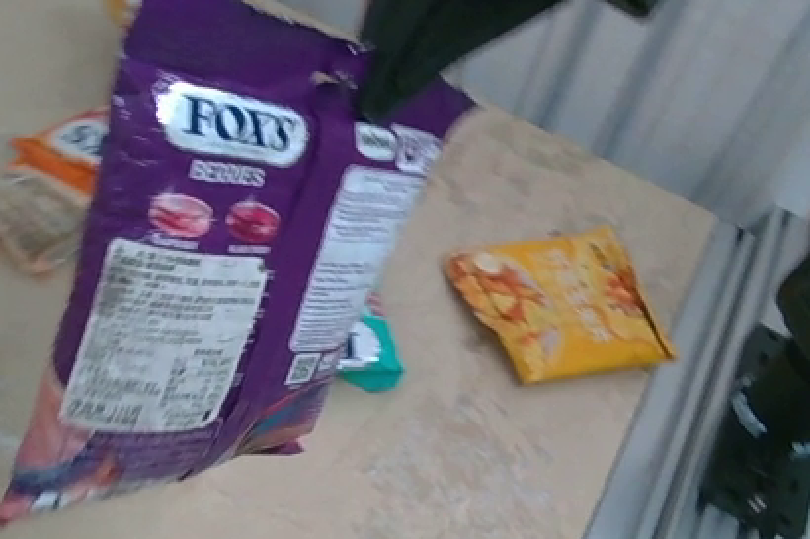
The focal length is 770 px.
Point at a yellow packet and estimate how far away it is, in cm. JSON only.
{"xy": [564, 303], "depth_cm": 57.3}
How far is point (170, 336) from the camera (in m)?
0.22
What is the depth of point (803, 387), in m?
0.49
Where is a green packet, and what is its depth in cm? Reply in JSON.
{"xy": [370, 366], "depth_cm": 48.5}
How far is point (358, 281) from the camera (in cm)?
25.9
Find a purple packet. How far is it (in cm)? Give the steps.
Pixel: (251, 208)
Edges: (131, 488), (315, 30)
Apparent size = sqrt((315 - 131)^2 + (488 - 30)^2) = 494 px
Physical size: about 14.6 cm
Distance = focal length * physical size / apparent size = 770 * 14.6 / 494 = 22.8 cm
